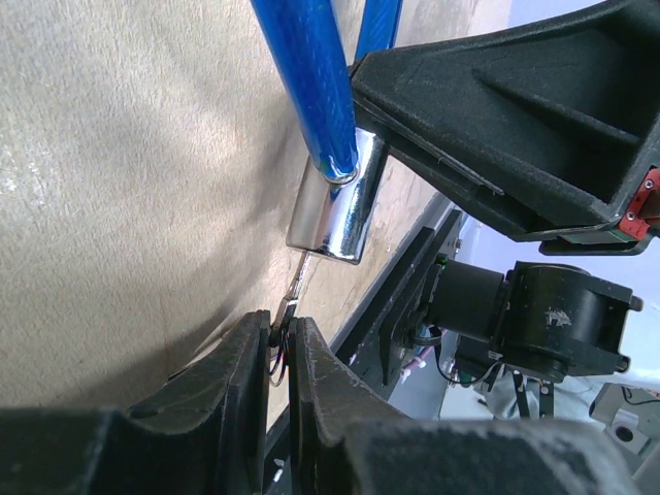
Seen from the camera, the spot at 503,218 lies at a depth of 16.5 centimetres.
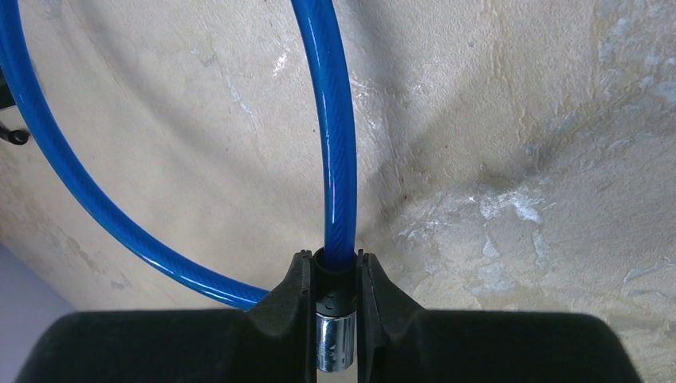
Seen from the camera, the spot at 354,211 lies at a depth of 13.3 centimetres.
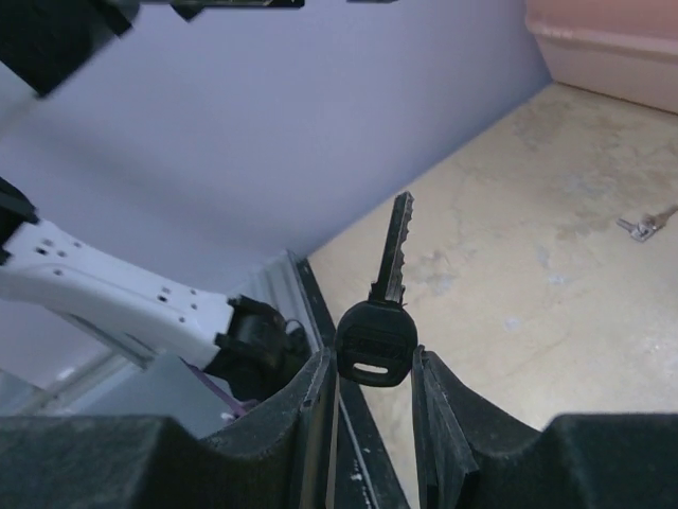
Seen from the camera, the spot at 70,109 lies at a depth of 62.1 centimetres.
